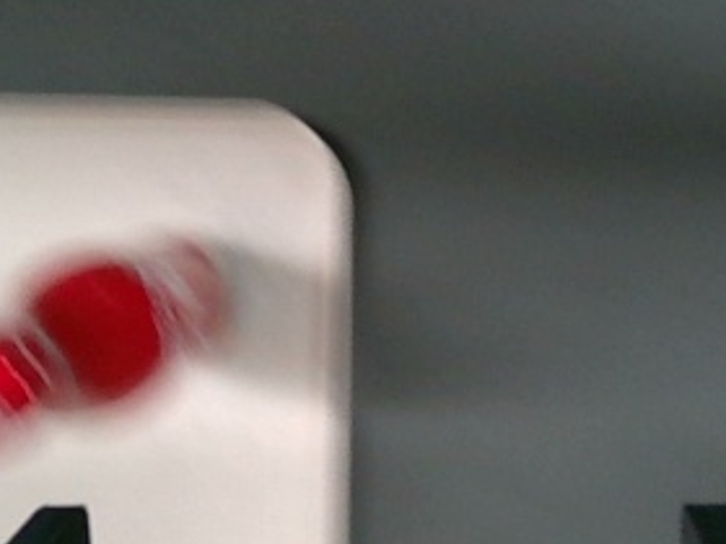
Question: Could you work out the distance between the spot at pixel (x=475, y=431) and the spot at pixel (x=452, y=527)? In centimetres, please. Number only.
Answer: 4.0

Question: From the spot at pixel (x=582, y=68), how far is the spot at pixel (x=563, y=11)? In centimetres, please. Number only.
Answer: 2.4

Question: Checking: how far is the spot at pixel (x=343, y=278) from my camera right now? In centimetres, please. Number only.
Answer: 40.4

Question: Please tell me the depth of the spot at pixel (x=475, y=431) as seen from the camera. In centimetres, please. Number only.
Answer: 41.0

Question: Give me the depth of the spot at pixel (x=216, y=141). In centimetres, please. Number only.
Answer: 40.1

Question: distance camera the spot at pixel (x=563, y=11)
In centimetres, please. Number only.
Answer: 39.4

